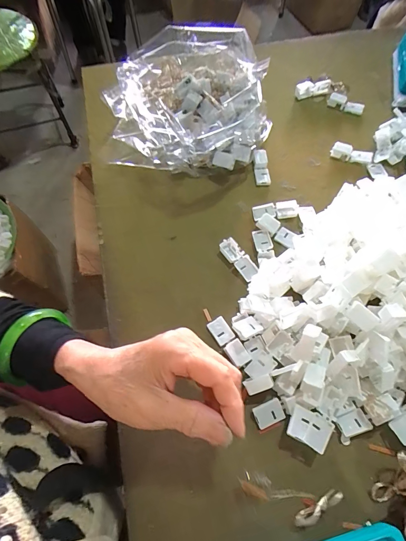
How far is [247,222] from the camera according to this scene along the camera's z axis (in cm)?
38.1

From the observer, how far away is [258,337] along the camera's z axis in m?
0.311

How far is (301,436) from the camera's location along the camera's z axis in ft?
0.847

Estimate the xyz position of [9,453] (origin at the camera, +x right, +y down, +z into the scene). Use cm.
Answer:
(-18.2, 17.2, 28.2)

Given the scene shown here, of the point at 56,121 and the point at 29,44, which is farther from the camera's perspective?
the point at 56,121

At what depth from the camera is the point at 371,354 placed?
0.281 m

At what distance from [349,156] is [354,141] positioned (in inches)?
1.75

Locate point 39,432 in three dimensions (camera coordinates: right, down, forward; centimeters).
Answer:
(-16.7, 16.6, 30.6)

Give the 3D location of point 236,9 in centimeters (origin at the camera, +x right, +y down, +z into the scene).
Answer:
(18.8, -146.9, 168.7)

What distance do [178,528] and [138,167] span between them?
1.287ft

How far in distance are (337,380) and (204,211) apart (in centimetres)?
24.6

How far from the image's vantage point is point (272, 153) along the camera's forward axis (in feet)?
1.414

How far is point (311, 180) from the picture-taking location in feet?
1.347

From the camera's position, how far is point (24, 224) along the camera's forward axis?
1006 mm

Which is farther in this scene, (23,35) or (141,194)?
(23,35)

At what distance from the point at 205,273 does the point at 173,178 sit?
146 millimetres

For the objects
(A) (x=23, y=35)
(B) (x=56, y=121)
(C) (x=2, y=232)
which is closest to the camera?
(C) (x=2, y=232)

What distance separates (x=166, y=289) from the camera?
1.137ft

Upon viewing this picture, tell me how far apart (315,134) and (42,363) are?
47.3 cm

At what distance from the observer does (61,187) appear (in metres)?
1.316

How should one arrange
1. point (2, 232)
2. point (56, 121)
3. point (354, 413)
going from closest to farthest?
point (354, 413) < point (2, 232) < point (56, 121)

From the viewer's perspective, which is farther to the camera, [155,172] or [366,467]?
[155,172]

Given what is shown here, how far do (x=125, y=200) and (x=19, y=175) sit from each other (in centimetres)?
120.3
